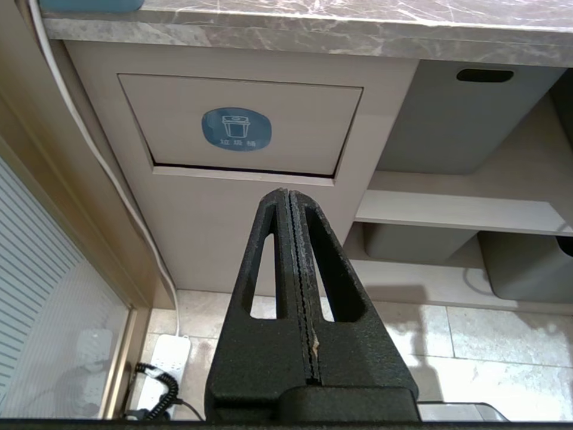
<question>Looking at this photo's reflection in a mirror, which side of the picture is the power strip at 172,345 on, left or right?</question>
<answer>right</answer>
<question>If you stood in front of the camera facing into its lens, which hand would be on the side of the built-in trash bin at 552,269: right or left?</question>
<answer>left</answer>
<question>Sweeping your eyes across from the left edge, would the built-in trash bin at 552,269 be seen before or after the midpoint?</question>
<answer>after</answer>
